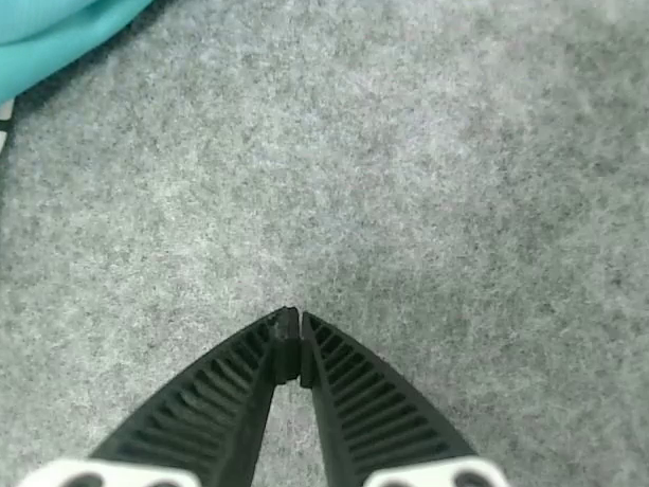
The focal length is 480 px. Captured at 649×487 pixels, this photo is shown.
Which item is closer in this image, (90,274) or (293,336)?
(293,336)

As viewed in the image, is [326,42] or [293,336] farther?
[326,42]

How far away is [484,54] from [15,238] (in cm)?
15.2

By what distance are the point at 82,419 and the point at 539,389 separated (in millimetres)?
130

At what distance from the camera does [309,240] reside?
0.14 m

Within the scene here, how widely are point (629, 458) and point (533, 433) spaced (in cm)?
2.5

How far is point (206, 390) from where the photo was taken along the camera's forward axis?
95 millimetres

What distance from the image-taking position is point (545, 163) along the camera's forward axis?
13.4cm

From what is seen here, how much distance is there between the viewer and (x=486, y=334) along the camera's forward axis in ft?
0.43

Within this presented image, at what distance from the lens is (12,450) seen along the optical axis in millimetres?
143

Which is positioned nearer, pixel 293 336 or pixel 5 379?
pixel 293 336

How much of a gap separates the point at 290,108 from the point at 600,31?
0.301ft

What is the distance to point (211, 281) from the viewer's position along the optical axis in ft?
0.46

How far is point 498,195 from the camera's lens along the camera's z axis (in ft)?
0.44

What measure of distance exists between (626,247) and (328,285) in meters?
0.08

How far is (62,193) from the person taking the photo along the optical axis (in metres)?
0.15

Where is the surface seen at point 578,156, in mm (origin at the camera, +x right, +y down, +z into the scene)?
(71, -24, 133)

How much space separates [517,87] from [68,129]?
136 millimetres

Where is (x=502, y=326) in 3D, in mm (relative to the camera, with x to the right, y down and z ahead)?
(49, 23, 131)

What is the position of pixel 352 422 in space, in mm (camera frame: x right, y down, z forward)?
(5, 33, 88)

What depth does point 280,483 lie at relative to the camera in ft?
0.44
